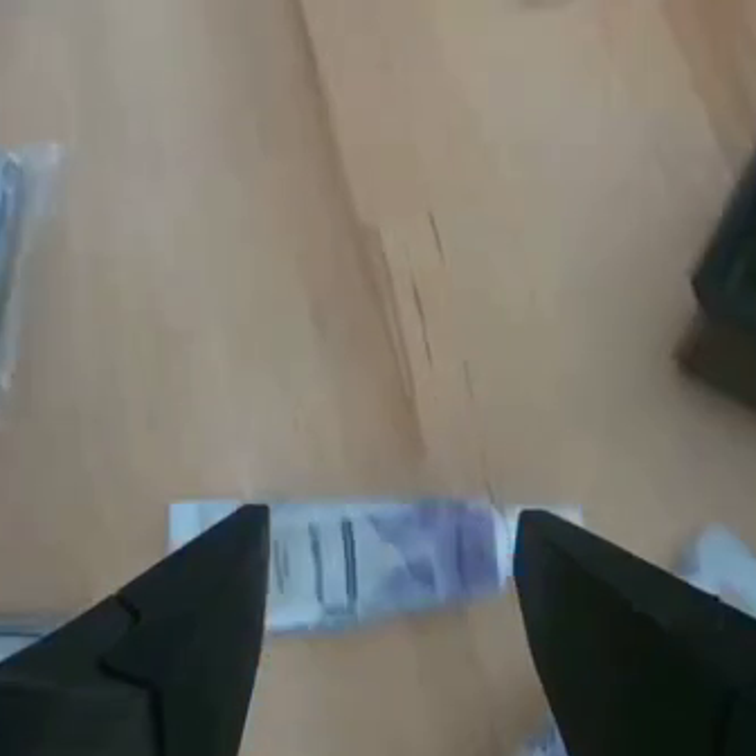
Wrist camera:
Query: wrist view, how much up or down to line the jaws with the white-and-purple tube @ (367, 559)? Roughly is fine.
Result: 40mm down
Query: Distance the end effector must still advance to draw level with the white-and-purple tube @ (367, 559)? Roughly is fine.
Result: 56mm
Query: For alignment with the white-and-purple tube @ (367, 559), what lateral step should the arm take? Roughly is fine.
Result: 4mm left
